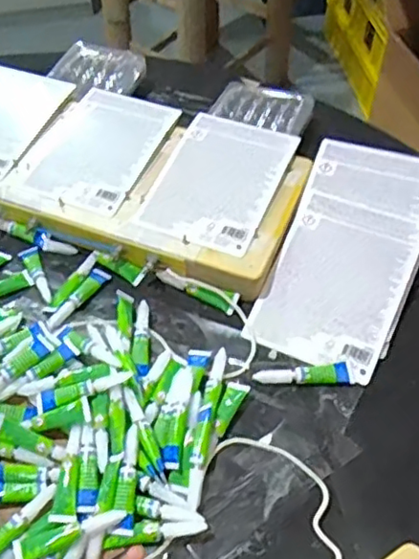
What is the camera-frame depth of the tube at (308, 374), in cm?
52.2
